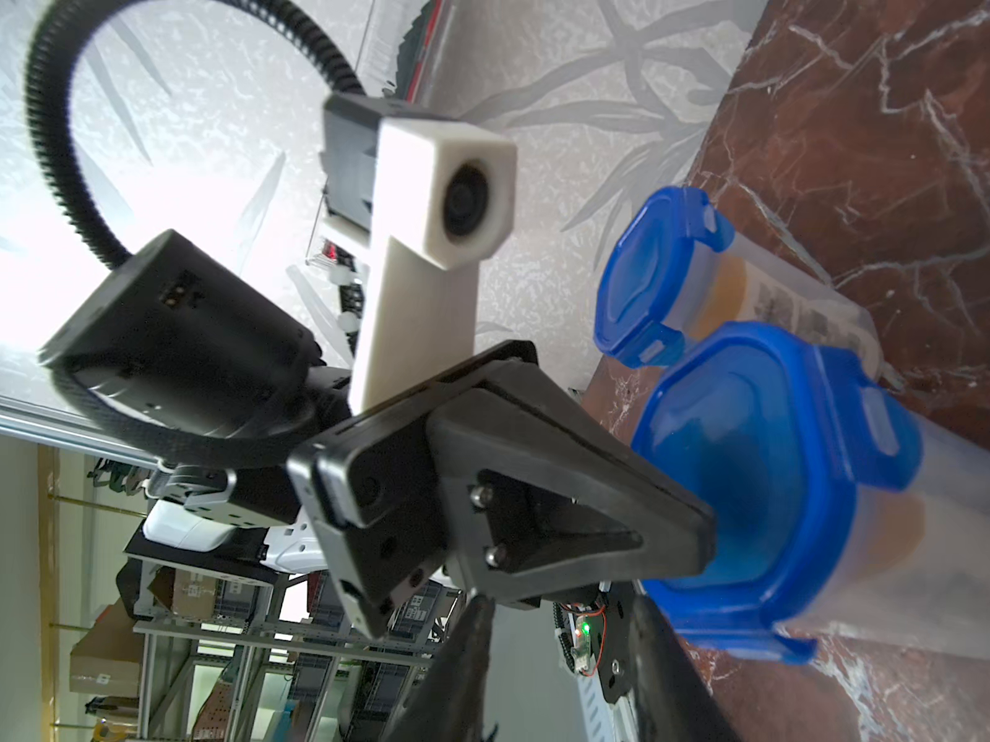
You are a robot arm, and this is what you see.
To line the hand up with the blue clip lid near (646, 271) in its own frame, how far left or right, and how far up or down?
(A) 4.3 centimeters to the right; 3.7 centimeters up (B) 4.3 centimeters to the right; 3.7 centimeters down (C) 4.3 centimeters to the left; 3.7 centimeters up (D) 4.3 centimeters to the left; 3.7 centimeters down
(A)
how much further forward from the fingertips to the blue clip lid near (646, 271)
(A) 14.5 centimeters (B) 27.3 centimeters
(A)
